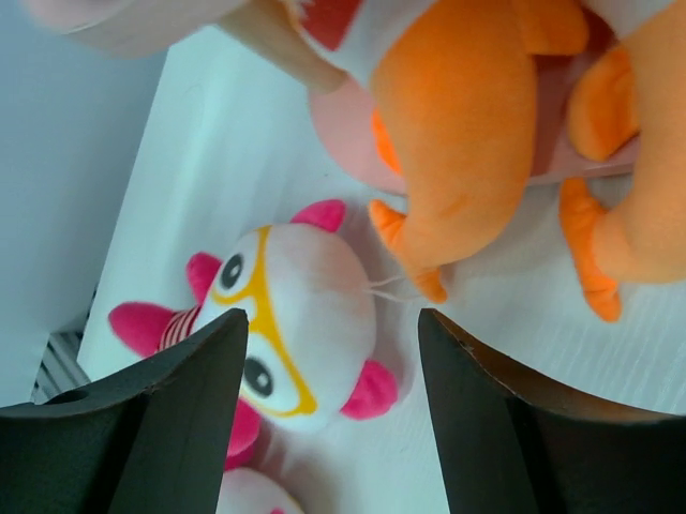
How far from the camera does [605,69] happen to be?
0.159m

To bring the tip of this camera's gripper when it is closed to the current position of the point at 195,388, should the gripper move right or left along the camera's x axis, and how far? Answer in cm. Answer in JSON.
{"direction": "left", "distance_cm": 3.0}

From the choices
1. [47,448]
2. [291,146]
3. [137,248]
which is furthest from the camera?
[137,248]

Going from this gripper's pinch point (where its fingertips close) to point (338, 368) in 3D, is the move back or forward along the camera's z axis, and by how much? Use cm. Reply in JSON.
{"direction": "forward", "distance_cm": 7.0}

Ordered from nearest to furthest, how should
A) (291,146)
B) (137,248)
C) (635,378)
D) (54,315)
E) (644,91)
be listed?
(644,91), (635,378), (291,146), (137,248), (54,315)

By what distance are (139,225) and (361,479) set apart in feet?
1.108

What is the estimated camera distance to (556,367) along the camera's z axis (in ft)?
0.669

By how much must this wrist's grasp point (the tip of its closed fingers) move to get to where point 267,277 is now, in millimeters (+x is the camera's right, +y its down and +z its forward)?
(-37, -11, 75)

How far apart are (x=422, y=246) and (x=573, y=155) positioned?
0.077 metres

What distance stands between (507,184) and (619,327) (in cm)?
8.8

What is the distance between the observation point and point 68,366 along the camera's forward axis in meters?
0.505

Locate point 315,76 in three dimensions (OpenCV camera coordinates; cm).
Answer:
(-1.7, -11.2, 25.5)

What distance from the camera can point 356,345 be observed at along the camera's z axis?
22.6 cm

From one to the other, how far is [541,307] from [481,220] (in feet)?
0.216

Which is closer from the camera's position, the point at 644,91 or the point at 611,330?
the point at 644,91

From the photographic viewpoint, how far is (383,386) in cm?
23.1

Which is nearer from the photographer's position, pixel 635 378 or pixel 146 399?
pixel 146 399

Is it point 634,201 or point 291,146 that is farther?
point 291,146

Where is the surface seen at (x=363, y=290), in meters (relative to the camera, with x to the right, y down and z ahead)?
(0.012, 0.017, 0.238)

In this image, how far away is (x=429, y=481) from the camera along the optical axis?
235 millimetres

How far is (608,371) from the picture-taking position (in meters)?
0.192

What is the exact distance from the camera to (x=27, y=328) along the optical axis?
1.699ft

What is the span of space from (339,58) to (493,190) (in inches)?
3.51

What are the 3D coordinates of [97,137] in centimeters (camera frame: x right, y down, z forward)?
(-29.2, -14.6, 49.3)

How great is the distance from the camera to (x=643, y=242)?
15.5cm

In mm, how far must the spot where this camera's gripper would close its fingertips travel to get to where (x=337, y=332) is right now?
72

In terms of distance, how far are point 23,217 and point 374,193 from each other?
42.9 centimetres
